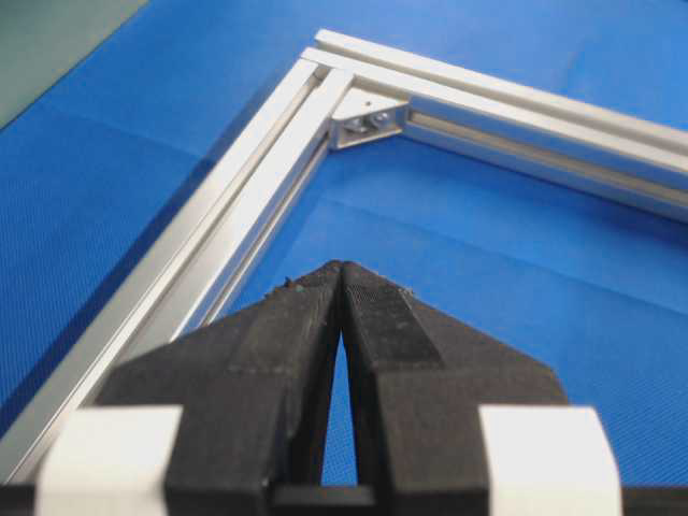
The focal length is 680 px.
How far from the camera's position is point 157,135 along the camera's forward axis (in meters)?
0.34

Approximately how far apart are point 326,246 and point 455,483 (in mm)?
236

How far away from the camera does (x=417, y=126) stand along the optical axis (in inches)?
13.30

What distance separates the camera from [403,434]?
66 millimetres

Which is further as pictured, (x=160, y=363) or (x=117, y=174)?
(x=117, y=174)

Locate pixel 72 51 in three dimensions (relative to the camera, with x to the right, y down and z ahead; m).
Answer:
(-0.144, -0.113, 0.379)

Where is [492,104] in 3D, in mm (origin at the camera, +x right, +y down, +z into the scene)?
(77, -71, 326)

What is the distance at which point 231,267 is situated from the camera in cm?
26.3

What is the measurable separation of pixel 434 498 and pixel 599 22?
1.438 ft

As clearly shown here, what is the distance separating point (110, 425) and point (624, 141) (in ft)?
0.98

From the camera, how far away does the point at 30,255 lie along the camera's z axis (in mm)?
284

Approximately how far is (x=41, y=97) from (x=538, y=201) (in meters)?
0.26

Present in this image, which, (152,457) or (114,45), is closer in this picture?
(152,457)

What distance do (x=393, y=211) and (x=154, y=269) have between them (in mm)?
114

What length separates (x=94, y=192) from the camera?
0.31 m

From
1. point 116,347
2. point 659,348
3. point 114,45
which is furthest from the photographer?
point 114,45

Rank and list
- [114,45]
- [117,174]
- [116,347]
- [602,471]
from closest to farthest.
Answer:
[602,471] → [116,347] → [117,174] → [114,45]

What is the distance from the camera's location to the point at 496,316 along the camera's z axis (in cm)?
27.6

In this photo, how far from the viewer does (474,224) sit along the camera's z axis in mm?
310

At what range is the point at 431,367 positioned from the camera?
7.8 centimetres

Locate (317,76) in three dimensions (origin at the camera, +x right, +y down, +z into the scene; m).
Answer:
(-0.007, -0.090, 0.347)

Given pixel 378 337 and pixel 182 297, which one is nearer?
pixel 378 337

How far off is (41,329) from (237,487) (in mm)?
225
